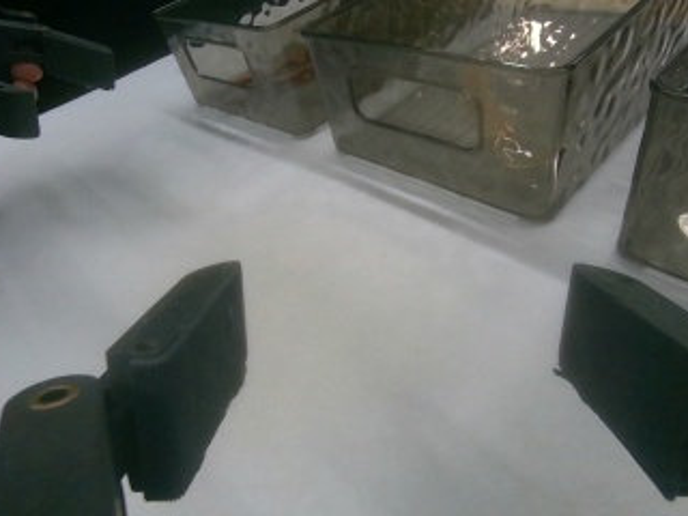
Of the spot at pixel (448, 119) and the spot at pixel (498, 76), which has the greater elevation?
the spot at pixel (498, 76)
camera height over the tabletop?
0.159 m
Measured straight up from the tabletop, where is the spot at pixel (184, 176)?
0.000 m
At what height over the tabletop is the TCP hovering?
0.076 m
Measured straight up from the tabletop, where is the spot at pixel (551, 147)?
0.043 m
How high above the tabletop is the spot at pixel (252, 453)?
0.000 m
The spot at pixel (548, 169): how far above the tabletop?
0.033 m
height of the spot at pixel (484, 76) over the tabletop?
0.072 m
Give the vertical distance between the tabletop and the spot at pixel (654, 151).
0.055 m
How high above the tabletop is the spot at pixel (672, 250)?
0.016 m
